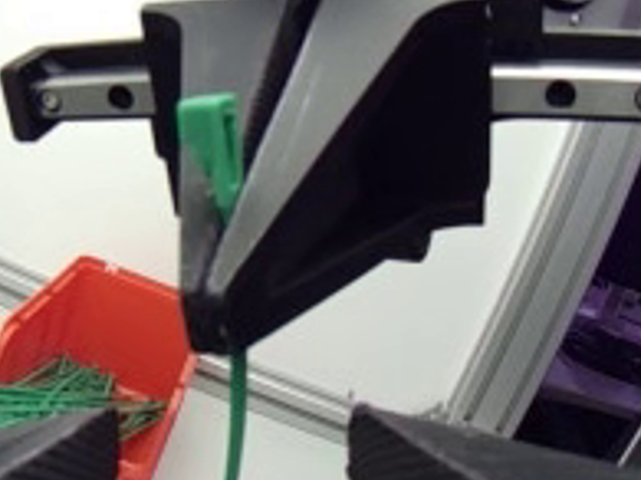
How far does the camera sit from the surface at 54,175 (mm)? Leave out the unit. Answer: 795
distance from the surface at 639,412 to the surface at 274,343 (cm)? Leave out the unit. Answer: 88.8
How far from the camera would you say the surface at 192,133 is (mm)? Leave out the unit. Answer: 94
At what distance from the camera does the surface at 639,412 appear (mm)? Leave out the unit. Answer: 1348
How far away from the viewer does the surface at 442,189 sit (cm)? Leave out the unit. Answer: 14.9
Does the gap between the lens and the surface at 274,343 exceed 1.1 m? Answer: No
